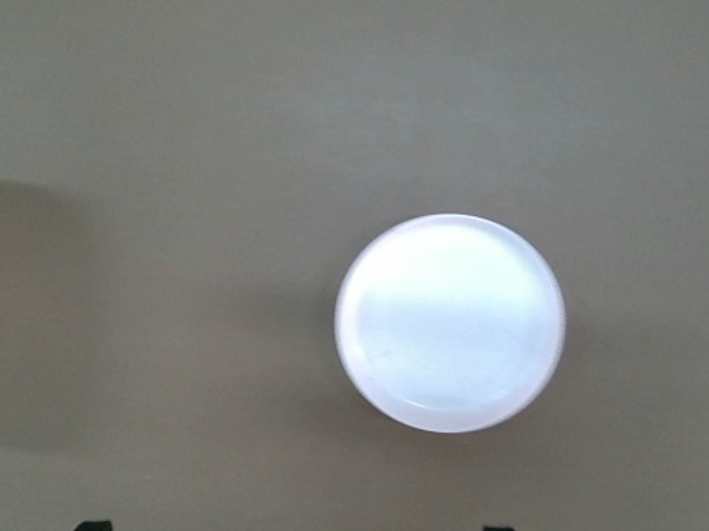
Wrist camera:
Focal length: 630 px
(1) How far apart, point to point, are the point at <110, 50> and the point at <152, 367>?
(A) 193 millimeters (B) 281 millimeters
Solution: (B)
(2) Depth estimate for the point at <422, 515>, please.
(A) 555 millimeters (B) 369 millimeters (C) 835 millimeters
Solution: (A)
(3) Looking at this photo, what's the depth of the point at <152, 367>?
(A) 1178 millimeters (B) 2427 millimeters (C) 572 millimeters (D) 5002 millimeters
Solution: (C)
(4) Find the real distance, not the image one, between the point at <37, 505> and the point at <246, 465>.
(A) 379 millimeters (B) 224 millimeters
Solution: (B)
(5) Compute the depth of the point at <603, 163> in camera coordinates.
(A) 147 millimeters (B) 274 millimeters (C) 510 millimeters (D) 79 millimeters
Solution: (C)
(6) the camera and the point at <110, 50> less than 200 millimeters apart?
(A) No (B) Yes
Solution: (A)
(7) Give the depth of the point at <65, 0> relative to the camera.
(A) 549 millimeters (B) 1142 millimeters (C) 2378 millimeters (D) 4952 millimeters
Solution: (A)
(8) Check whether the distance from the camera to the point at <37, 505> exceeds 300 millimeters.
(A) No (B) Yes
Solution: (B)
